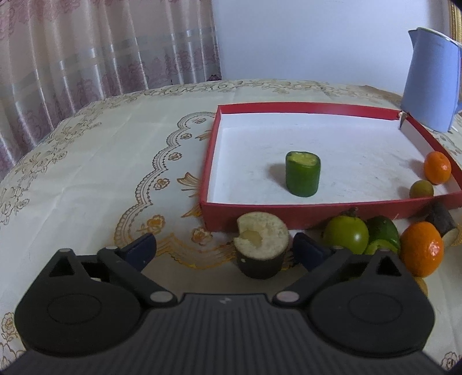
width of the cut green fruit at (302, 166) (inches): 1.2
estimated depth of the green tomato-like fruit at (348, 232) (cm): 12.4
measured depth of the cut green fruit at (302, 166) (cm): 16.9
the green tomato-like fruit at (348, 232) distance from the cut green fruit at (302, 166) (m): 0.068
